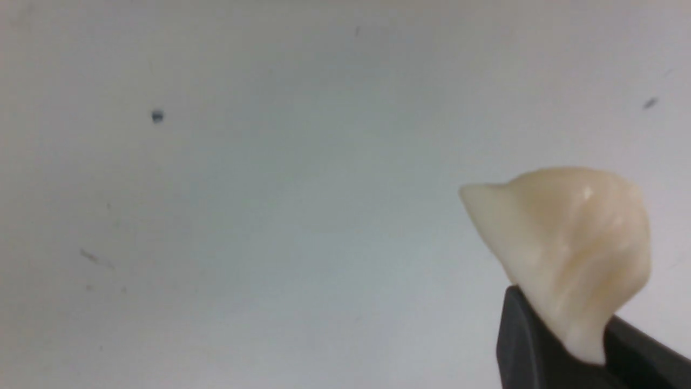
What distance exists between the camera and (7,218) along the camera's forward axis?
0.199 meters

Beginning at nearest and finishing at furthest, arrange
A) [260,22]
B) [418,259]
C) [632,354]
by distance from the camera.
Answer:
1. [632,354]
2. [260,22]
3. [418,259]

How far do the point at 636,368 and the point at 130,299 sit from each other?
0.190 m

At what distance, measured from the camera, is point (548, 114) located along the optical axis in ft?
0.617

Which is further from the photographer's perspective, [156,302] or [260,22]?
[156,302]

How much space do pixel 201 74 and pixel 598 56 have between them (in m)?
0.148

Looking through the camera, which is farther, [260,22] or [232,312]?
[232,312]

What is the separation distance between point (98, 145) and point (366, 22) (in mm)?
114

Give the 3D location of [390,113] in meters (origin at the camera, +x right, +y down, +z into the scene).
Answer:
(0.016, -0.034, 0.188)

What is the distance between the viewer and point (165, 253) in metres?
0.203

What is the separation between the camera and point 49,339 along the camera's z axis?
213 mm

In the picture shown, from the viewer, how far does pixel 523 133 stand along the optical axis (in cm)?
19.0

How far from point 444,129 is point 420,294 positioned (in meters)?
0.071

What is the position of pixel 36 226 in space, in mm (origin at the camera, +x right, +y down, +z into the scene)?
(-127, 11, 200)

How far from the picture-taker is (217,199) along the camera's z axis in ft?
0.647

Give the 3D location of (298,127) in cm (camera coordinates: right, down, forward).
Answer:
(-2.0, -2.9, 18.9)

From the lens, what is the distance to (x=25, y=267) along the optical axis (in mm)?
205

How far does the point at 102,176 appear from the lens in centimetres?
19.5

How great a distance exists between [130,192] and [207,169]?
33 millimetres

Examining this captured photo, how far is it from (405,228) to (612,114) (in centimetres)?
9.1

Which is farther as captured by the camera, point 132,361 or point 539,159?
point 132,361

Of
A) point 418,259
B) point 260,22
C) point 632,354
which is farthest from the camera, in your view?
point 418,259

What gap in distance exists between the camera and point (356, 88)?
185mm
